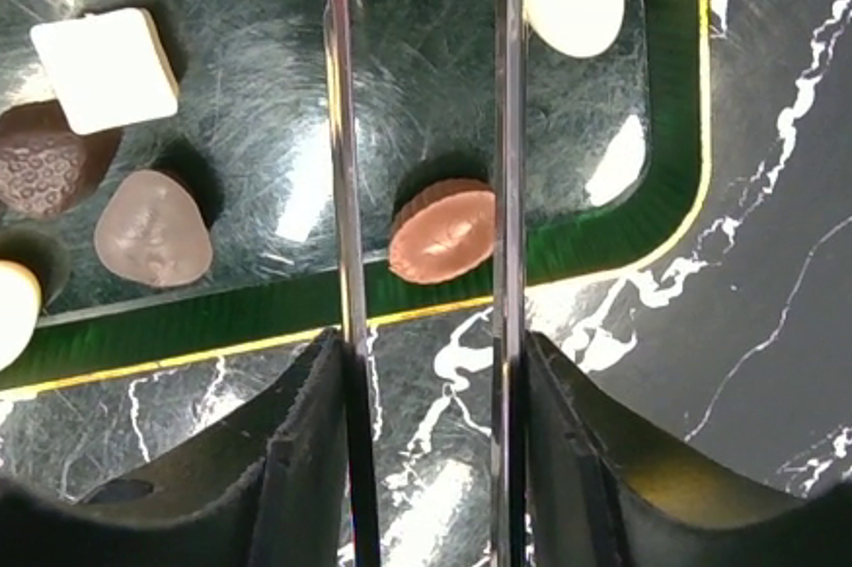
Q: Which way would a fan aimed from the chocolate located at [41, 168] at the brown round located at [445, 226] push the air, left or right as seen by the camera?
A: right
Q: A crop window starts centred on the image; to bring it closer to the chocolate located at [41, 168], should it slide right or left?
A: left
